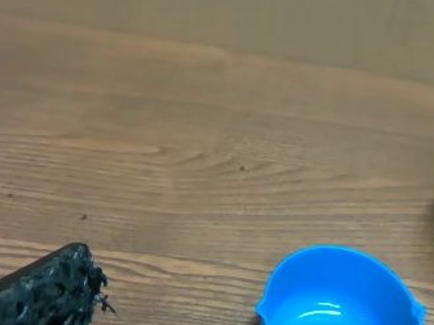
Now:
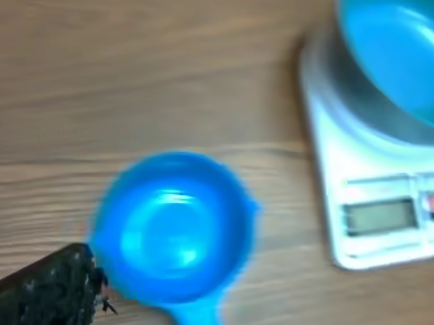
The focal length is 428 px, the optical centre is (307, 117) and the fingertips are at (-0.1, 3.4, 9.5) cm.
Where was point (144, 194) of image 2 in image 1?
[298, 298]
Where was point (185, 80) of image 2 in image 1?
[340, 219]
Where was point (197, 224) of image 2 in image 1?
out of view
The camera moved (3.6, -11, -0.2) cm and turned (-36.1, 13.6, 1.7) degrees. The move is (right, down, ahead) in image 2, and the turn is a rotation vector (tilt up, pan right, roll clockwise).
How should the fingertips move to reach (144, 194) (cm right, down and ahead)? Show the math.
In image 1: (298, 298)
Lens distortion: small
Without the rotation = (298, 298) rotated by (36.1, -13.6, -1.7) degrees = (195, 18)
Parallax in y = 18 - 194 = -176 px
Pixels from centre = 18 - 117 = -99 px
Depth = (focal length * move down - pixels from centre * move ahead) / parallax = (428 * (-11) - (-99) * (-0.2)) / (-176) = (-4708 - 19.8) / (-176) = -4727.8 / (-176) = 26.9 cm
Right of the camera = (x - centre x) * depth / focal length = (144 - 307) * 26.9 / 428 = -10.2 cm
Down from the camera = (y - centre y) * depth / focal length = (194 - 117) * 26.9 / 428 = 4.8 cm
From the fingertips = (right, down, depth) - fingertips = (-10.2, 4.8, 26.9) - (-0.1, 3.4, 9.5) = (-10.1, 1.4, 17.4) cm
Would the fingertips close on that exact spot? no
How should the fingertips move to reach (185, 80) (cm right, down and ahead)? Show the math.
In image 1: (340, 219)
Lens distortion: small
Without the rotation = (340, 219) rotated by (36.1, -13.6, -1.7) degrees = (232, -63)
Parallax in y = -63 - 80 = -143 px
Pixels from centre = -63 - 117 = -180 px
Depth = (focal length * move down - pixels from centre * move ahead) / parallax = (428 * (-11) - (-180) * (-0.2)) / (-143) = (-4708 - 36) / (-143) = -4744 / (-143) = 33.2 cm
Right of the camera = (x - centre x) * depth / focal length = (185 - 307) * 33.2 / 428 = -9.5 cm
Down from the camera = (y - centre y) * depth / focal length = (80 - 117) * 33.2 / 428 = -2.9 cm
From the fingertips = (right, down, depth) - fingertips = (-9.5, -2.9, 33.2) - (-0.1, 3.4, 9.5) = (-9.4, -6.3, 23.7) cm
Would the fingertips close on that exact spot? no
